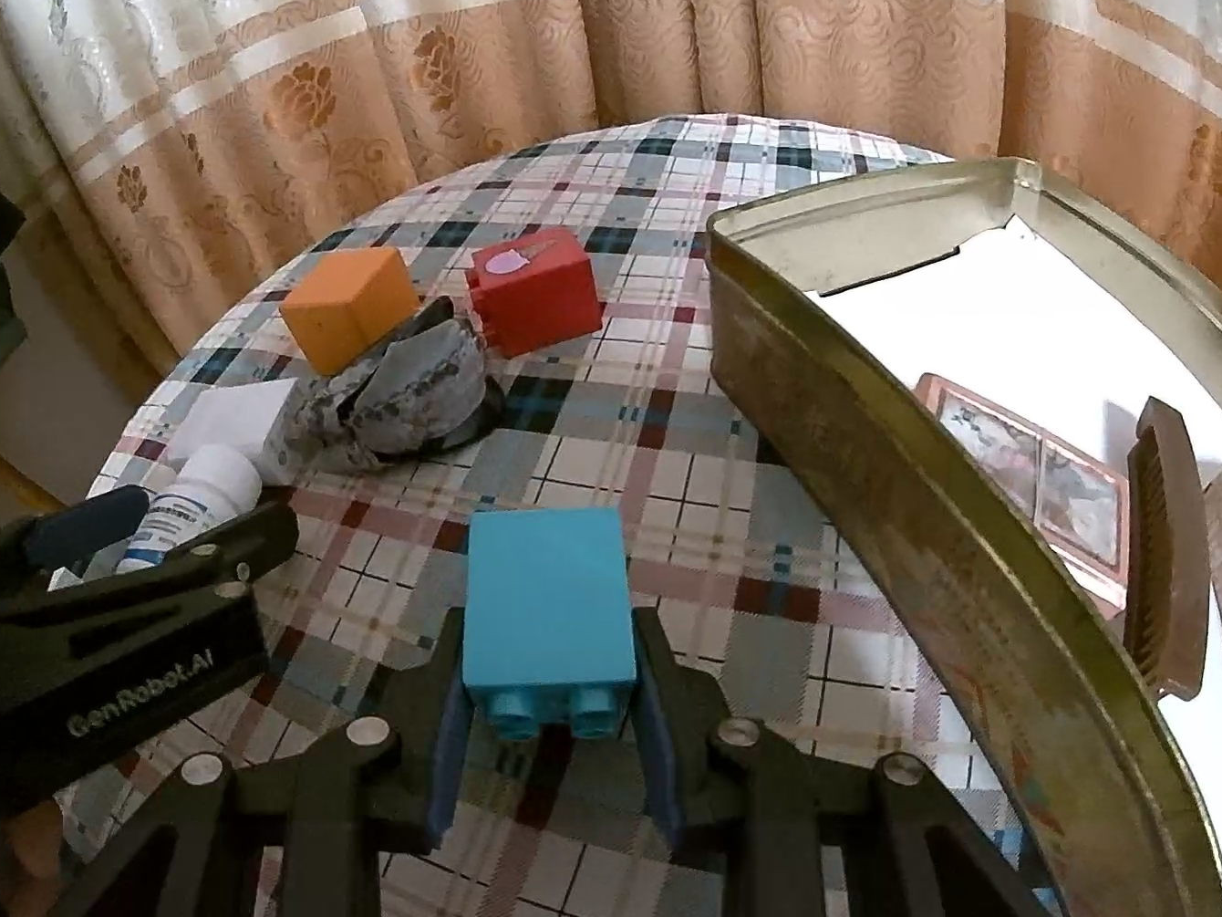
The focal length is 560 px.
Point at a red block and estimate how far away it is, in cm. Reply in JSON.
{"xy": [533, 289], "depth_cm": 18.4}
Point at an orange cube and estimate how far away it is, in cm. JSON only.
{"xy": [350, 297], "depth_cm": 18.6}
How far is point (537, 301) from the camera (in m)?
0.188
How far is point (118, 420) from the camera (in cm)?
110.2
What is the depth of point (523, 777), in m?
0.113
